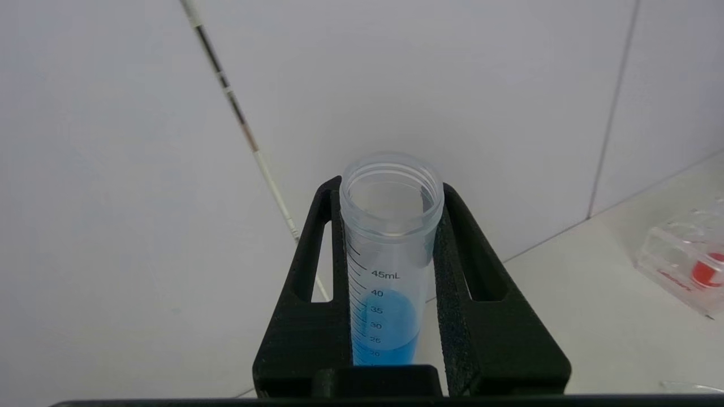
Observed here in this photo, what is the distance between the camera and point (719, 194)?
542 mm

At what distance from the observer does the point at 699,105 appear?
506mm

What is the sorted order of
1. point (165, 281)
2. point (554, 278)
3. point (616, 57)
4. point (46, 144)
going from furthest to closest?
point (554, 278) > point (616, 57) > point (165, 281) > point (46, 144)

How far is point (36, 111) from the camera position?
0.775 ft

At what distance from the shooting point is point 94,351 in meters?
0.352

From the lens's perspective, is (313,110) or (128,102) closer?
(128,102)

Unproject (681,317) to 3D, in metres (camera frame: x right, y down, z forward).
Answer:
(0.377, 0.137, 0.422)

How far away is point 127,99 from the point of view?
251 millimetres

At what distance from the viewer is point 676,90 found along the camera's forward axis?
47.1 centimetres

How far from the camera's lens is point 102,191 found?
0.903 feet

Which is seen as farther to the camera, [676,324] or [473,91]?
[676,324]

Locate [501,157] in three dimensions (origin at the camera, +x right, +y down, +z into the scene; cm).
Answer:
(16.1, -4.9, 41.0)

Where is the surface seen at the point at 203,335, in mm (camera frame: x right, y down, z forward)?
(-166, 144, 388)

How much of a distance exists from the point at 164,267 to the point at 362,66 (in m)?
0.249

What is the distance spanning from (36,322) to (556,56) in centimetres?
54.7

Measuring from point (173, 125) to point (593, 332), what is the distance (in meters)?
0.499

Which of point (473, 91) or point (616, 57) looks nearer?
point (473, 91)

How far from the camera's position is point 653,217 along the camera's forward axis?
53.1 cm

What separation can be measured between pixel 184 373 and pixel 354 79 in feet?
1.214

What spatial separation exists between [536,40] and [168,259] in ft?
1.320

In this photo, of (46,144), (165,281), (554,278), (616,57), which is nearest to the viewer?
(46,144)

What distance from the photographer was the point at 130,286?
1.069 feet

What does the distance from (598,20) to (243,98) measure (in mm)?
359
